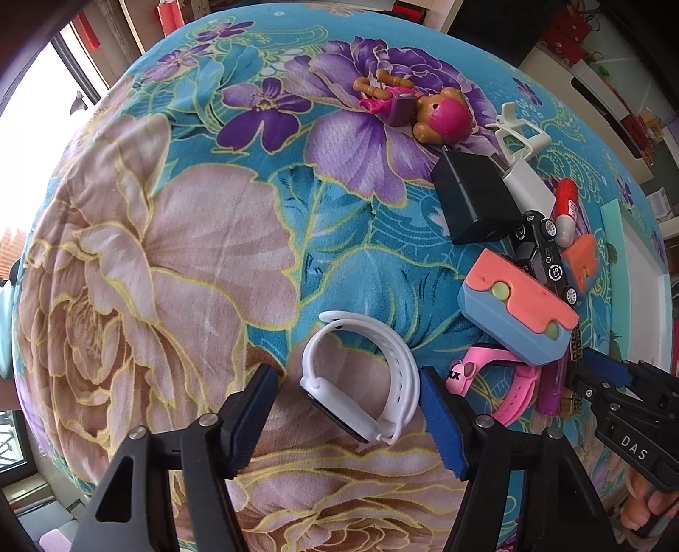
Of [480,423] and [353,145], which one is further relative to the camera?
[353,145]

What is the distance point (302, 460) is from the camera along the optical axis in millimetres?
115

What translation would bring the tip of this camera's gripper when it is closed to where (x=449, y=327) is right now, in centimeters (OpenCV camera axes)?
(5.7, -2.0, 0.1)

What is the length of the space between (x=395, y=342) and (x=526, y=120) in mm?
227

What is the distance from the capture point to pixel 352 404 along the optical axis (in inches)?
3.77

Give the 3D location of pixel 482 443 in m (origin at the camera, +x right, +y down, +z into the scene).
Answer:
(0.042, 0.044, 0.063)

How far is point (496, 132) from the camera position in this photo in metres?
0.15

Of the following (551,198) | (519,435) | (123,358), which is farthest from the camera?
(551,198)

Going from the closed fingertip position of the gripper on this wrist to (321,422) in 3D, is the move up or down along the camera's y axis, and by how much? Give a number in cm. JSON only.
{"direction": "down", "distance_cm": 2.6}

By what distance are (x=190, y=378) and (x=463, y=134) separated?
0.22m

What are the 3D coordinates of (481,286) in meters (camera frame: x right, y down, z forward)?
(0.069, -0.007, 0.119)

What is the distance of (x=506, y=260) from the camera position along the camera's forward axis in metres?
0.12

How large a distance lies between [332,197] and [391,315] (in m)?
0.07

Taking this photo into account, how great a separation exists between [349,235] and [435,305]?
0.06m

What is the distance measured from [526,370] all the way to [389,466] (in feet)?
0.32

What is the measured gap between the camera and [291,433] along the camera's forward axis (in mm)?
116

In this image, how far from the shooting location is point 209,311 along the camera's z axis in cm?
11.8

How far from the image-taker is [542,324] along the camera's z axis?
4.06 inches

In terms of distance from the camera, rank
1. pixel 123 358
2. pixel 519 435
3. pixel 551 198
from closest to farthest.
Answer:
pixel 519 435 → pixel 123 358 → pixel 551 198

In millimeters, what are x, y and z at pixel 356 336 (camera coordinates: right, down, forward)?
(6, 18, 126)

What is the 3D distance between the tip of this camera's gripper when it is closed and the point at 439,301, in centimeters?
6.1

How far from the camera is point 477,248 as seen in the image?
0.469ft

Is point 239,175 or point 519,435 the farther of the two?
point 239,175

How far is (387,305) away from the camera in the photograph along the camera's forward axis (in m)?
0.13

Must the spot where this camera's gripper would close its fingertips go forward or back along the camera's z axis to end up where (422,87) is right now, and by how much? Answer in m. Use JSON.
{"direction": "forward", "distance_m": 0.029}

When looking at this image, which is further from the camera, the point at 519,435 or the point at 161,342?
the point at 161,342

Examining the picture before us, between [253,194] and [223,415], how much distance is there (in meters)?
0.11
